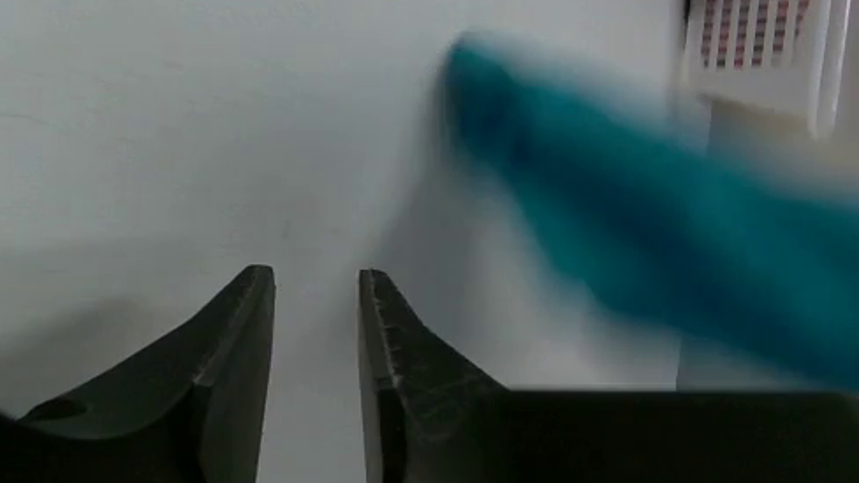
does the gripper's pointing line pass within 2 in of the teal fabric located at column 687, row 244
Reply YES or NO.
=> NO.
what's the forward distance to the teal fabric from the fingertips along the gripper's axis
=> 2.0 in.
